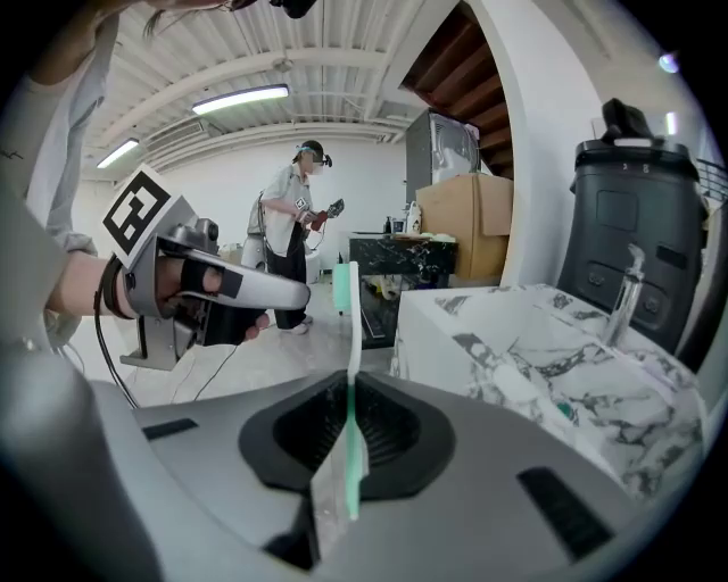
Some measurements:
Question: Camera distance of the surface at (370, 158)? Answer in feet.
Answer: About 8.6 ft.

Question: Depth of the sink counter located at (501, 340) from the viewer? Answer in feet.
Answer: About 1.0 ft.

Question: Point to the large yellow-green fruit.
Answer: No large yellow-green fruit in this image.

